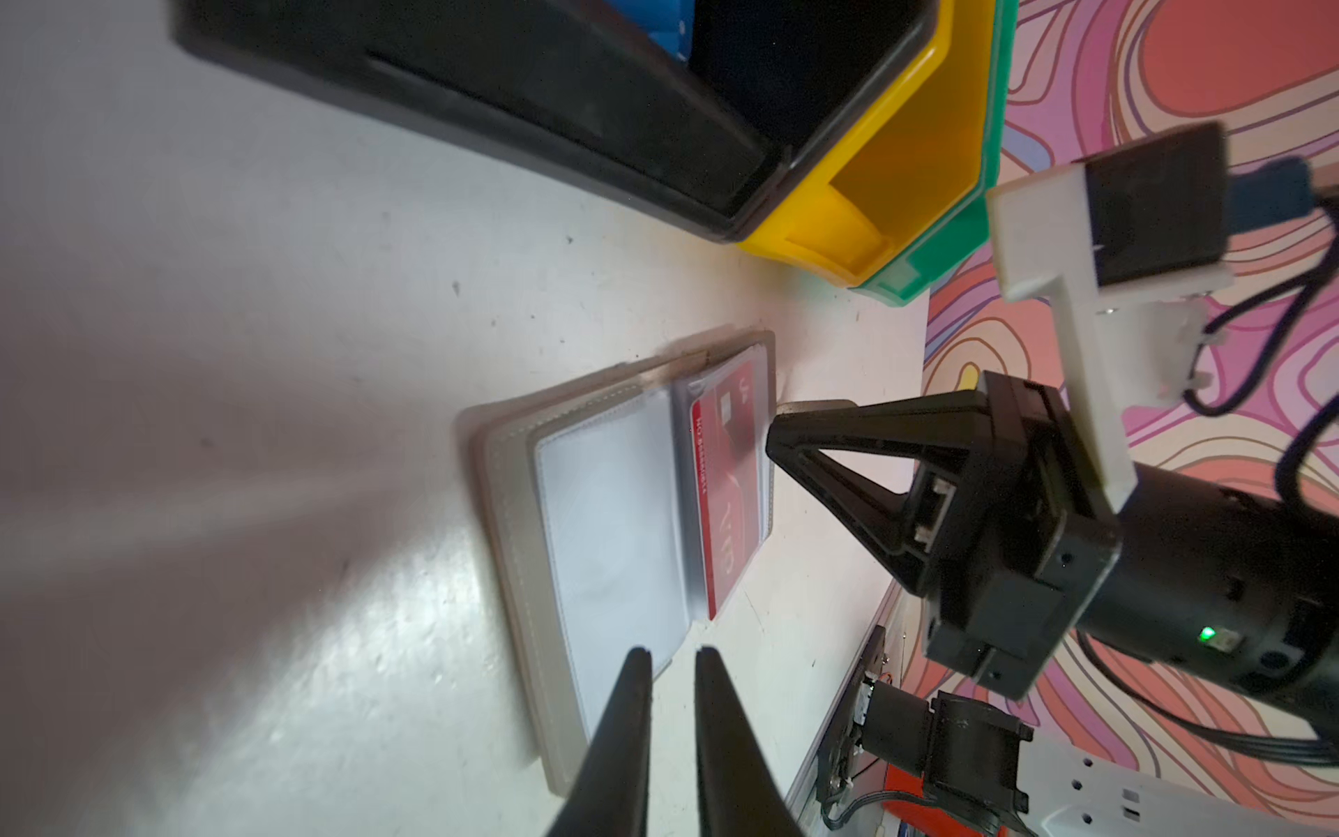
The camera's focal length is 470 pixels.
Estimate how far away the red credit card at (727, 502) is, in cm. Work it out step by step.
Real size: about 8.4 cm
Endpoints: (723, 380), (730, 589)
Size in the image = sqrt((730 - 723)^2 + (589 - 380)^2) = 209 px
Depth = focal length * real size / size in the image = 470 * 8.4 / 209 = 18.9 cm
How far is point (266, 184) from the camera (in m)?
0.075
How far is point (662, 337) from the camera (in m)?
0.164
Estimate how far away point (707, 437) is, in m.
0.172
